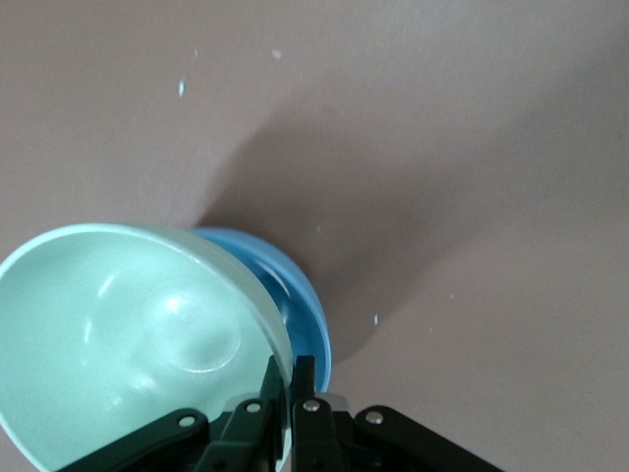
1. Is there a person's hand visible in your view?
No, I don't see a person's hand.
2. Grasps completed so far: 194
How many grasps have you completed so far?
I have completed 194 grasps so far.
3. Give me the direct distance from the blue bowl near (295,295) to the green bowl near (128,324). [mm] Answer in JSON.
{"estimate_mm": 86}
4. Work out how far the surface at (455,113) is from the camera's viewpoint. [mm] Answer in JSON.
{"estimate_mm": 193}
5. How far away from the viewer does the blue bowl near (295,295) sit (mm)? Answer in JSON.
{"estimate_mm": 205}
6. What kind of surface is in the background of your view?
A plain, greyish-brown surface
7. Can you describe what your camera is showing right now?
I can see a pale green bowl at the lower left, with a blue bowl partly hidden behind it. My black gripper fingers are at the bottom edge, by the rim of the pale green bowl. The rest of the view is a plain surface with a soft shadow and a few small light specks.
